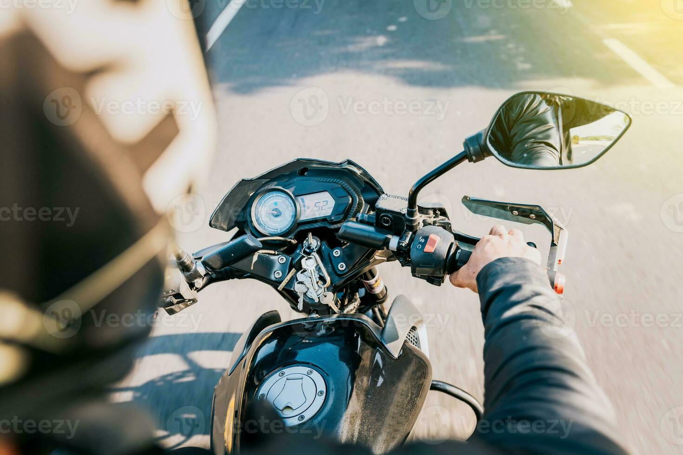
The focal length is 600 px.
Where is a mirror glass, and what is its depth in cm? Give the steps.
Position in the image: (553, 130)
Edges: (486, 136), (630, 125)
Span in pixels = √((630 − 486)² + (136 − 125)²) = 144 px
Real span ≈ 16.9 cm
Depth = focal length × real span / span in pixels = 600 × 16.9 / 144 = 70.4 cm
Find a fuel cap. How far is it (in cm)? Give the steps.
Position in the image: (294, 393)
Edges: (258, 388), (326, 397)
Span in pixels = √((326 − 258)² + (397 − 388)²) = 69 px
Real span ≈ 8.2 cm
Depth = focal length × real span / span in pixels = 600 × 8.2 / 69 = 71.3 cm
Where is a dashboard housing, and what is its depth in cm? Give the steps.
Position in the image: (299, 185)
Edges: (216, 208), (377, 183)
Span in pixels = √((377 − 216)² + (208 − 183)²) = 163 px
Real span ≈ 25.3 cm
Depth = focal length × real span / span in pixels = 600 × 25.3 / 163 = 93.1 cm
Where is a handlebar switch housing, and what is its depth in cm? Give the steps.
Position in the image: (431, 254)
Edges: (427, 281), (436, 226)
Span in pixels = √((436 − 427)² + (281 − 226)²) = 56 px
Real span ≈ 7.2 cm
Depth = focal length × real span / span in pixels = 600 × 7.2 / 56 = 77.1 cm
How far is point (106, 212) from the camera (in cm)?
48.3
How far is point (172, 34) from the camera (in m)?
0.501
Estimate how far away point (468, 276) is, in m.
0.730
